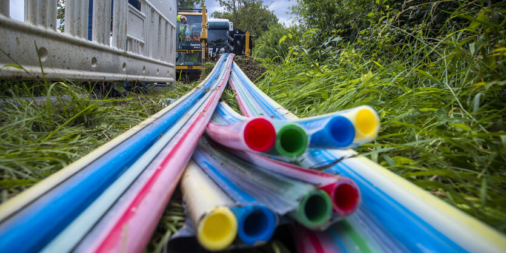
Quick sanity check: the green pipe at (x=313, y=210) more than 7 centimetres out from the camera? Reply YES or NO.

YES.

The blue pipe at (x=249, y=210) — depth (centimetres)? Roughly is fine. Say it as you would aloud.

Thirteen centimetres.

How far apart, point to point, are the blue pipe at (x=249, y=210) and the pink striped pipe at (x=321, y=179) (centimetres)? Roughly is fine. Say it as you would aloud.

Four centimetres.

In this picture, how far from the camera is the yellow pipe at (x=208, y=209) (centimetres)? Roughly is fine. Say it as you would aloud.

Thirteen centimetres.

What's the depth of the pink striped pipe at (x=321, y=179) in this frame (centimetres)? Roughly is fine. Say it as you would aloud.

Fourteen centimetres.

